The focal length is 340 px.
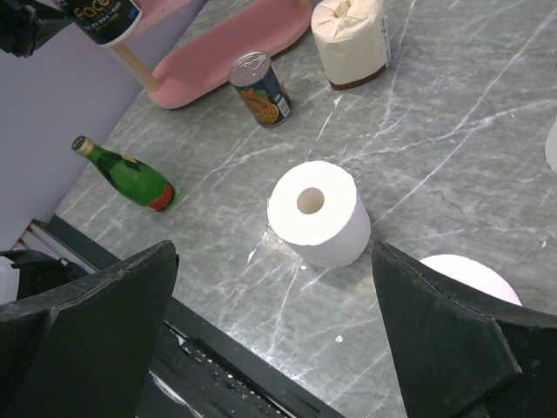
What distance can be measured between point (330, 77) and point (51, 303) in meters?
0.579

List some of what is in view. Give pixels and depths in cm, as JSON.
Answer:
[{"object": "counter", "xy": [452, 131], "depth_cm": 49.1}, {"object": "bare roll", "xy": [474, 272], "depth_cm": 31.4}]

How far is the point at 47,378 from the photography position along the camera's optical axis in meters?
0.070

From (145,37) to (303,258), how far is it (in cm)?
69.9

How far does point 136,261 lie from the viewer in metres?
0.113

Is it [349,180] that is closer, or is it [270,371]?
[349,180]

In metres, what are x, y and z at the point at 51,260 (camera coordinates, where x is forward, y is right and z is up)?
(0.504, -0.347, -0.079)

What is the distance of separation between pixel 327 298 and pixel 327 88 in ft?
1.210

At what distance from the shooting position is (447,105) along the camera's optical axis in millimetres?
511

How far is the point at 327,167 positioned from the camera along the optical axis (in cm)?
41.8

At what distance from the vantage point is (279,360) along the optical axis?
17.48 inches

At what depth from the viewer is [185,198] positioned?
2.048 feet

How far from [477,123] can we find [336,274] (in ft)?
0.965

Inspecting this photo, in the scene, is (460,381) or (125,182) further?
(125,182)

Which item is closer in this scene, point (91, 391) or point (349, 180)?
point (91, 391)

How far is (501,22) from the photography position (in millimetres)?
539

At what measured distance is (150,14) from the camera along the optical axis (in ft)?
1.828

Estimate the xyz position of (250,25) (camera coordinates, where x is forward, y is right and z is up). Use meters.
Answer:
(0.732, -0.075, 0.391)
